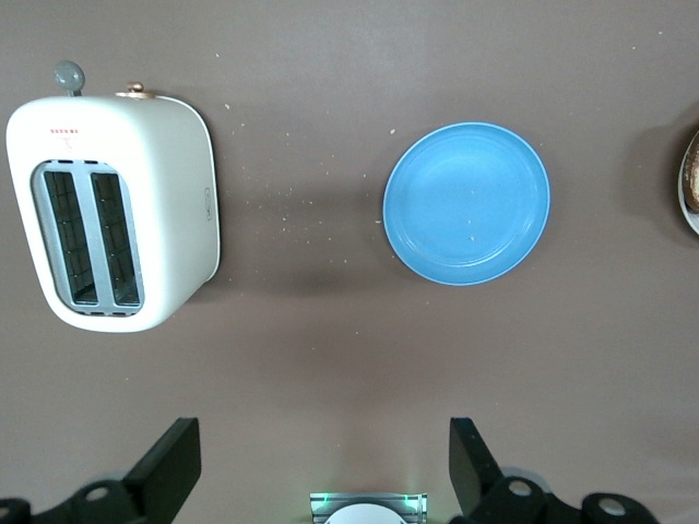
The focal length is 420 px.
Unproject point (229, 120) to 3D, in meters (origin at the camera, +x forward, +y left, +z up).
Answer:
(0.498, 0.145, 0.173)

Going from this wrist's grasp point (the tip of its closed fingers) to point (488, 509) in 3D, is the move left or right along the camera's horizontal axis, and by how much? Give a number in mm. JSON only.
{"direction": "right", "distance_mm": 41}

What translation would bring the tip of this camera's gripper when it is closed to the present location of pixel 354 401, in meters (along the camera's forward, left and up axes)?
(0.469, -0.012, -0.139)

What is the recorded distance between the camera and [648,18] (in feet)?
1.476

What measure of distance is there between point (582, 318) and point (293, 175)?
432 millimetres

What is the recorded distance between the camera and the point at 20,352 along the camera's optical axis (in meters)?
0.618

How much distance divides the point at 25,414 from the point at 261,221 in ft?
1.664

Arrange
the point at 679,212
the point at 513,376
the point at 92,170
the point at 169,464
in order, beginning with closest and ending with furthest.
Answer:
the point at 169,464
the point at 92,170
the point at 679,212
the point at 513,376

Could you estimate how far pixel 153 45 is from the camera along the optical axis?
0.471 metres

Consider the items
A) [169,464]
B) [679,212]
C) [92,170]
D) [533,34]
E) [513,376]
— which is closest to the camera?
[169,464]

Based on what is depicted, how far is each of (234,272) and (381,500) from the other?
1.500ft

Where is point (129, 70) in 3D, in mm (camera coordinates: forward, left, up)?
(481, 256, 225)

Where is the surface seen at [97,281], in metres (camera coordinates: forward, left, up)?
(0.401, 0.243, -0.014)

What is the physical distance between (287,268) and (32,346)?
1.327ft

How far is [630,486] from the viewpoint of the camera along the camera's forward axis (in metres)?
0.679

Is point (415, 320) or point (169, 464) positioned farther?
point (415, 320)

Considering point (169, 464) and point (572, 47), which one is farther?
point (572, 47)

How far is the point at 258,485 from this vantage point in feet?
2.295

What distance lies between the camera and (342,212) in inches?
20.99

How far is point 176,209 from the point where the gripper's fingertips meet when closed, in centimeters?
31.5

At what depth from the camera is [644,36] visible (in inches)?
17.96

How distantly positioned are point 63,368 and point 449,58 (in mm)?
681

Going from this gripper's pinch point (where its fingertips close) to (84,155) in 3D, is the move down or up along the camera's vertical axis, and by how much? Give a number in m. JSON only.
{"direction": "up", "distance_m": 0.157}

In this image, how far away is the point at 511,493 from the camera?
0.101 metres

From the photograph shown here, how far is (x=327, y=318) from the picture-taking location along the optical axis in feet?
1.923

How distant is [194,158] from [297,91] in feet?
0.460

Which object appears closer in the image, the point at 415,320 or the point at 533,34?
the point at 533,34
